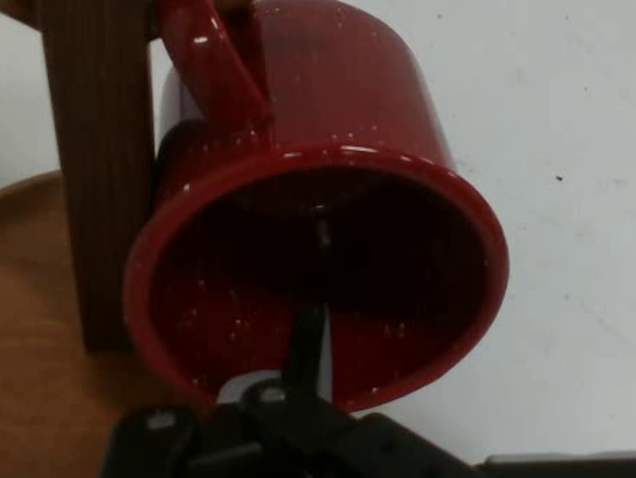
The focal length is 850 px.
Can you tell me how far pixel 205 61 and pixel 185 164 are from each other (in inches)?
1.04

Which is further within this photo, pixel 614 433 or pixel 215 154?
pixel 614 433

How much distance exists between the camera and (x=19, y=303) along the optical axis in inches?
11.85

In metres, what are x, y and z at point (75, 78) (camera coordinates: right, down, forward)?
(-0.058, -0.039, 0.211)

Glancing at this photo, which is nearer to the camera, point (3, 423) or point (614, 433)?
point (3, 423)

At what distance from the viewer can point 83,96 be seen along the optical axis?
215mm

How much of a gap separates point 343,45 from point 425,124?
0.04 meters

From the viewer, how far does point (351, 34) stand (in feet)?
0.81

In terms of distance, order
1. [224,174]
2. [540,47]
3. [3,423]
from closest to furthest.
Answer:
[224,174] < [3,423] < [540,47]

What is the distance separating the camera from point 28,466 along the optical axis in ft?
0.85

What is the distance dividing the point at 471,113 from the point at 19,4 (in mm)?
264

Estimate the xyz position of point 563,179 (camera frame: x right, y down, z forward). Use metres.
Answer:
(0.116, -0.028, 0.398)

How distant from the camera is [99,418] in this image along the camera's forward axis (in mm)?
274

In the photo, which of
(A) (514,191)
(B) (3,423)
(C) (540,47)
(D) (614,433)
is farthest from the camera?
(C) (540,47)

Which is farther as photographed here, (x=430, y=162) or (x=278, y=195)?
(x=278, y=195)

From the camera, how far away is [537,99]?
440 mm

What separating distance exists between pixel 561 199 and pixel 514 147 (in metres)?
0.04

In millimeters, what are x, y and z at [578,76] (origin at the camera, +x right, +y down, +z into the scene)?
(143, -89, 459)

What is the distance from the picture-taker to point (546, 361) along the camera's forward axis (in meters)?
0.32

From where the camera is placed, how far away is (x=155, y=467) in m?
0.12

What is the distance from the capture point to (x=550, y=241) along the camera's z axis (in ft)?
1.20

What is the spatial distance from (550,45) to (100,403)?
0.33m

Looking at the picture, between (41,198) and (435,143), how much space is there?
177mm
